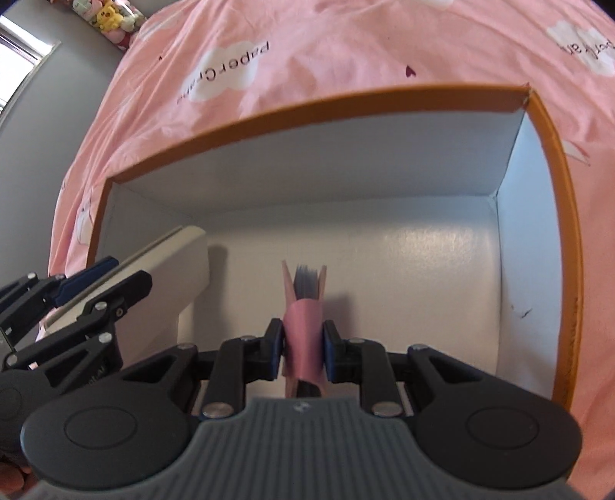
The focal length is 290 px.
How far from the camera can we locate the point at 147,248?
0.194 metres

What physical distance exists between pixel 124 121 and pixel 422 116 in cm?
48.8

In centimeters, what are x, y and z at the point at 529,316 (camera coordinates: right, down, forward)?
(10.8, 2.8, 10.5)

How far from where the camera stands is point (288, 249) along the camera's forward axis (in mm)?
238

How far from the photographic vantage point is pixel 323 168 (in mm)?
174

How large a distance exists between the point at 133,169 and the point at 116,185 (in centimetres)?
4.0

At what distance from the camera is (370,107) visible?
0.369 feet

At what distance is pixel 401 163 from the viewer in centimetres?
15.6

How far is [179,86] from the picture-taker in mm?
369

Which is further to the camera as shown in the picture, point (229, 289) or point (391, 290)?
point (229, 289)

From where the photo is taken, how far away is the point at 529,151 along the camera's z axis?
9.2cm

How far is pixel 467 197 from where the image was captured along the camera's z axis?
180 millimetres

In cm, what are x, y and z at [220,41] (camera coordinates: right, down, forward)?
(-12.7, -33.1, 33.2)

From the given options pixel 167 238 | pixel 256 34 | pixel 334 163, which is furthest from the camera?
pixel 256 34

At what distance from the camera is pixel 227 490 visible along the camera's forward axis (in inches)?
1.38

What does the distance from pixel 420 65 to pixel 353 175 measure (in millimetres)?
155

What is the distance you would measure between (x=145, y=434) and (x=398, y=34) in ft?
1.193

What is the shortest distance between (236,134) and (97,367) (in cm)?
13.5

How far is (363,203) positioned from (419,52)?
0.180m

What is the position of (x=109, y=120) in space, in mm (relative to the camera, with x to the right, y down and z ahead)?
(-434, -307, 477)

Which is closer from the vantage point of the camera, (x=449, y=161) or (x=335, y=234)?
(x=449, y=161)

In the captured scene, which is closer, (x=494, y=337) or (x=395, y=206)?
(x=494, y=337)

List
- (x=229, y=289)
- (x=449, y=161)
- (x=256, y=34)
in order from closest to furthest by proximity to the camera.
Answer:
(x=449, y=161)
(x=229, y=289)
(x=256, y=34)
